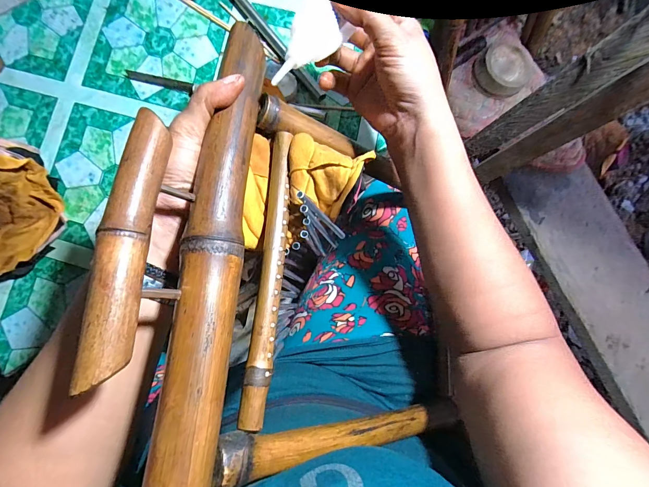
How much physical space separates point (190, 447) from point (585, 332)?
0.78m

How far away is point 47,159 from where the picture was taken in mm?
362

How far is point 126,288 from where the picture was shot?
0.17 meters

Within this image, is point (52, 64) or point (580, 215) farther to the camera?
point (580, 215)

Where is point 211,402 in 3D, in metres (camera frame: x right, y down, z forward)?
(-0.065, 0.091, 0.181)

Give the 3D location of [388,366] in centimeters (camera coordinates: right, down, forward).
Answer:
(7.6, 14.5, 37.3)

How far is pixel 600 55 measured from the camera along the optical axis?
370 millimetres

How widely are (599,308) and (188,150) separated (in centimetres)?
82.5

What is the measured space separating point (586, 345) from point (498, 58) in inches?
24.71

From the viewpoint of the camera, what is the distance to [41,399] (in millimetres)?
193

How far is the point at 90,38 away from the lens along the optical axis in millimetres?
389

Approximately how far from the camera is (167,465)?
0.541 ft

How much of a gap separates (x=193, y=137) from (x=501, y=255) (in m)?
0.27

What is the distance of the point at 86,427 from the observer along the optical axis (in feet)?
0.65

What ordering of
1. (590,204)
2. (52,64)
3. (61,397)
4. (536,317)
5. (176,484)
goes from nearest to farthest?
1. (176,484)
2. (61,397)
3. (536,317)
4. (52,64)
5. (590,204)

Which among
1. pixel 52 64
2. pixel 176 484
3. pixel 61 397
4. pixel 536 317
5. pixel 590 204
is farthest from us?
pixel 590 204

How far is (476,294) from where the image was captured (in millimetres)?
270

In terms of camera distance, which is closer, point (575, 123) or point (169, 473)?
point (169, 473)

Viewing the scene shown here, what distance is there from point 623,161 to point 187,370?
1.17 meters

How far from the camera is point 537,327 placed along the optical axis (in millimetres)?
263

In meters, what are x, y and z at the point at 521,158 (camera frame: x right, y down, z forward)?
(0.322, -0.140, 0.516)

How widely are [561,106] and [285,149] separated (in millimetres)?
428

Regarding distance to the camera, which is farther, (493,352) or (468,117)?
(468,117)
